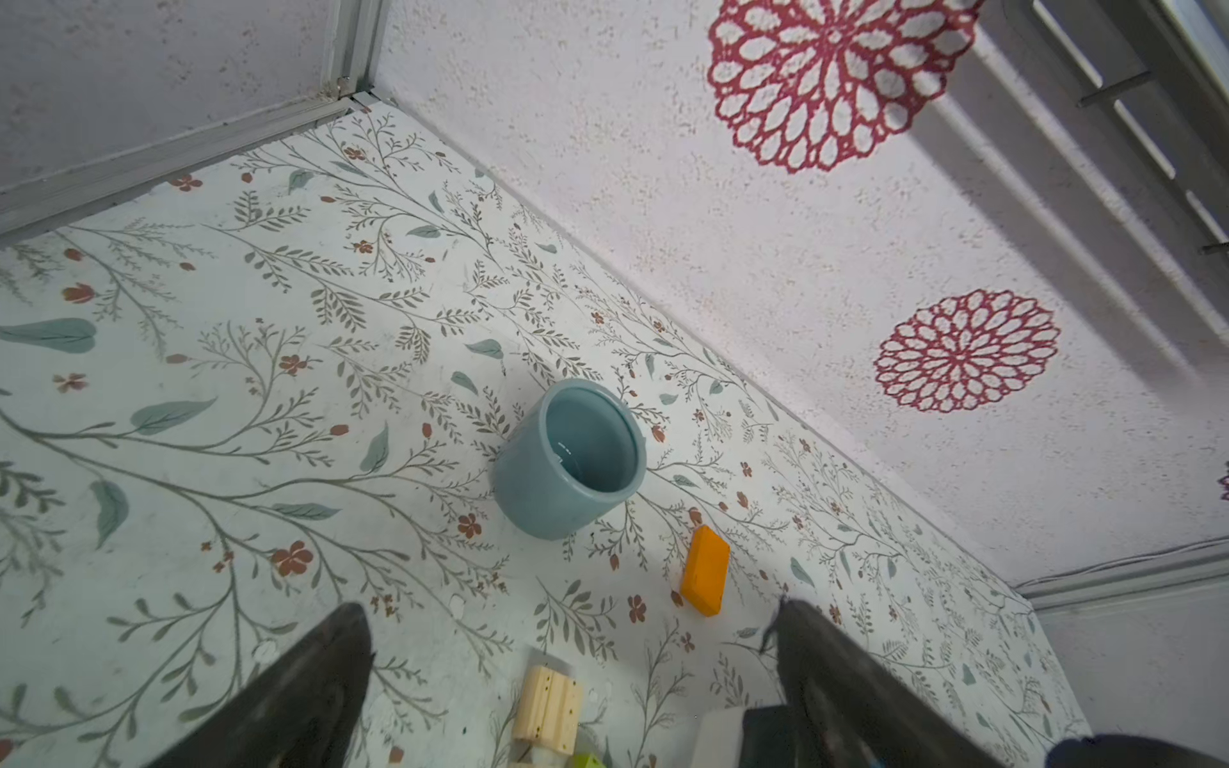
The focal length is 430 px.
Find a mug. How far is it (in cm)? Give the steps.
Pixel: (525, 495)
Edges: (515, 525), (624, 405)
Size in pixels = √((624 - 515)² + (525 - 405)²) = 162 px
Real size ≈ 9.8 cm
Depth = focal length · real size / size in pixels = 430 · 9.8 / 162 = 26.0 cm
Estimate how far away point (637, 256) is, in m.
0.542
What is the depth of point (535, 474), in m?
0.240
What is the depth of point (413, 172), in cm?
41.1
